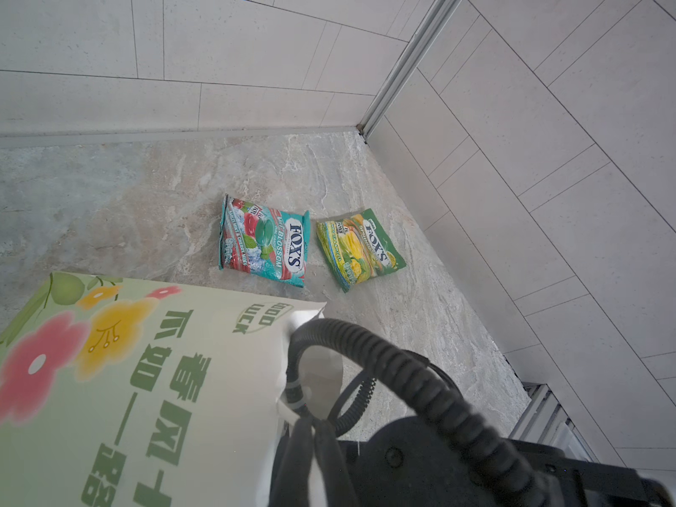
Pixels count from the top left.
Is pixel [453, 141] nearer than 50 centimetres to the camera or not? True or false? False
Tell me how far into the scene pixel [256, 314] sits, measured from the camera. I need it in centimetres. 15.1 centimetres
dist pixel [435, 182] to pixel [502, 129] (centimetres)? 17.2 centimetres
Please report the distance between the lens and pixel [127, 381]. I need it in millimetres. 133 millimetres
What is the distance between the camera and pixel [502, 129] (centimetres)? 64.6 centimetres
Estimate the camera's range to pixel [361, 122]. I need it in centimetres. 83.1 centimetres
